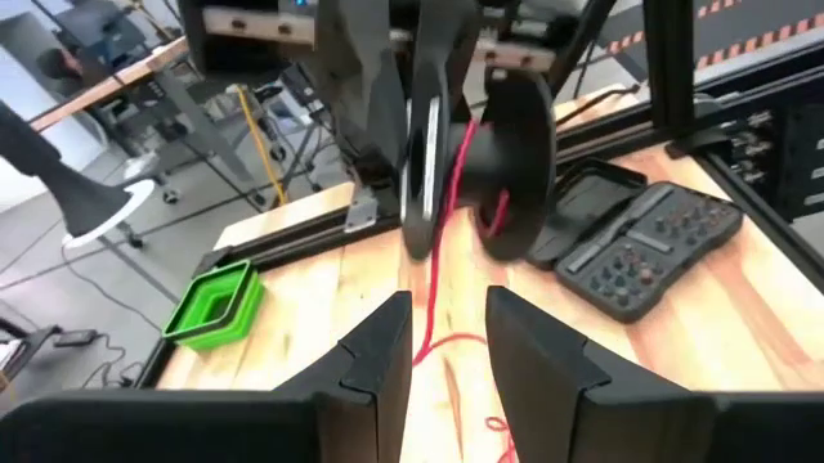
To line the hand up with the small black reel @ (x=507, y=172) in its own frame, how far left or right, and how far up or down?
Right 1.9 cm, up 2.9 cm
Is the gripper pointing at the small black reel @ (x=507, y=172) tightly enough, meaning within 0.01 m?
No
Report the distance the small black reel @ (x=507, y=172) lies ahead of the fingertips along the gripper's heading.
Approx. 3.6 cm
